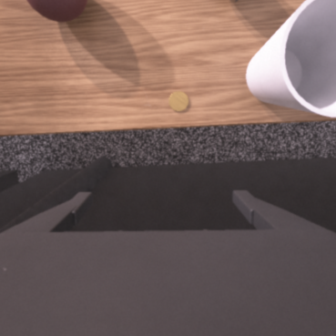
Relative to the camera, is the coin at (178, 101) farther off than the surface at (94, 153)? nope
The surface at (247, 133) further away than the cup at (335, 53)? yep
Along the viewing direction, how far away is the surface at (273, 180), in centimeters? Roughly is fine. 83
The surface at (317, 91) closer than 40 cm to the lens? yep
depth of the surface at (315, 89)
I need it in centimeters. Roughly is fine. 20
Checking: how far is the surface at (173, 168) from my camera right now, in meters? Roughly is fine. 1.04
